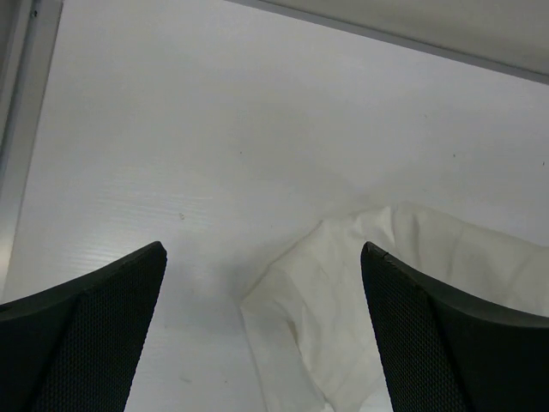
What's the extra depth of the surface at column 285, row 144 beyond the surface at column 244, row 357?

0.054m

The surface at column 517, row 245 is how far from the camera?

0.486m

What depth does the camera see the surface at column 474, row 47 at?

0.521m

